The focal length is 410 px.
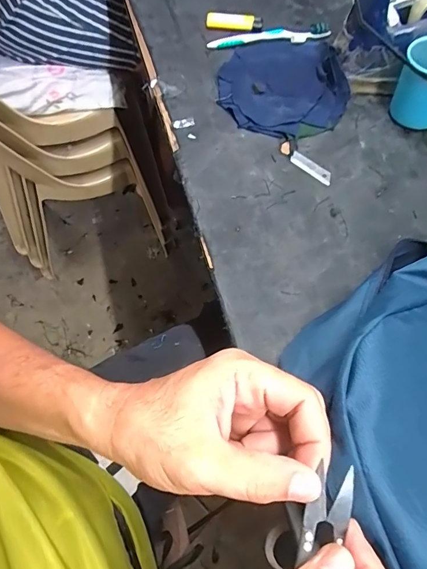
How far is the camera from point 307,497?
207 millimetres

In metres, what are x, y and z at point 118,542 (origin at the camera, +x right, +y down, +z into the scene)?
(-0.080, 0.217, 0.333)

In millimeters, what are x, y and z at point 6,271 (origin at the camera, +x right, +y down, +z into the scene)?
(-688, -42, 1333)

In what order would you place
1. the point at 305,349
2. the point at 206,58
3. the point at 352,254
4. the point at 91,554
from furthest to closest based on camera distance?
the point at 206,58, the point at 352,254, the point at 305,349, the point at 91,554

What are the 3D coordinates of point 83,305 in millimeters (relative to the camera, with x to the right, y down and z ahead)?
(-421, 69, 1303)

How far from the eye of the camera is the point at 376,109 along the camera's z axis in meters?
0.55

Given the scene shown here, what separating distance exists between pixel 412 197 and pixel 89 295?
1041 mm

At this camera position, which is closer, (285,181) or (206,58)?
(285,181)

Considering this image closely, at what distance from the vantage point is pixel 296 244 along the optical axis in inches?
18.08

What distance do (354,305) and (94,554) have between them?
0.30 meters

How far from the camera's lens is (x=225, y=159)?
508mm

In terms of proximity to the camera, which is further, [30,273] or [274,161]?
[30,273]

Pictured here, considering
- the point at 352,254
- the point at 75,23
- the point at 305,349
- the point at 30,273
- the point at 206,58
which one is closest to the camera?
the point at 305,349

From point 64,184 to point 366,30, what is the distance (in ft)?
2.30

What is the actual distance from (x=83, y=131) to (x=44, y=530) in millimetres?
749

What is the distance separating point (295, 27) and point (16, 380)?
610 mm

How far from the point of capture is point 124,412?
8.95 inches

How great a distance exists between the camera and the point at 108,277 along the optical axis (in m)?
1.34

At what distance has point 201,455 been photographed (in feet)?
0.66

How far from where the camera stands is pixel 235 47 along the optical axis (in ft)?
1.92

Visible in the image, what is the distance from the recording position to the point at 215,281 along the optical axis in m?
0.44

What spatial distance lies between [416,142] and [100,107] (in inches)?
22.52

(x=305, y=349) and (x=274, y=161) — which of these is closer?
(x=305, y=349)
